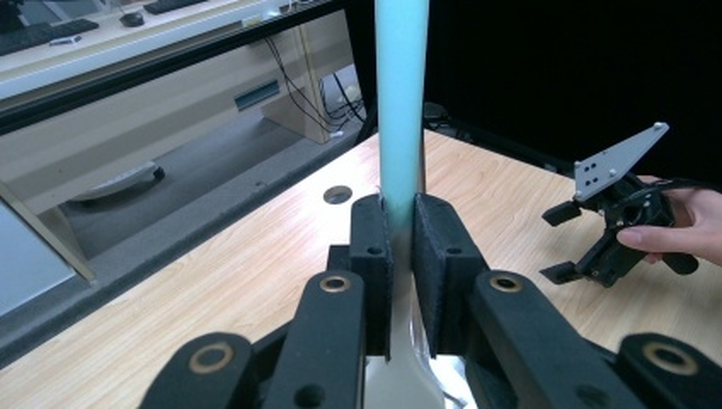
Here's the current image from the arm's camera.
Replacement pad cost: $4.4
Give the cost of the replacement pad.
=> $4.4
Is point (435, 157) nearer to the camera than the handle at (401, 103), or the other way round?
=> The handle at (401, 103)
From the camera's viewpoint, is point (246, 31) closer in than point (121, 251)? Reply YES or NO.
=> YES
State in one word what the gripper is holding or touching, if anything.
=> Utensil
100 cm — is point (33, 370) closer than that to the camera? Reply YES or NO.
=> YES
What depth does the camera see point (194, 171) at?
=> About 192.8 cm
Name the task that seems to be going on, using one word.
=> Grasping
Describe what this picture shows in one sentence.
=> Black gripper jaws close around an upright light-blue and whitish object over a wooden table, while a hand at the right holds a black gripper-like device with a grey plate, and desks with keyboards stand in the background.
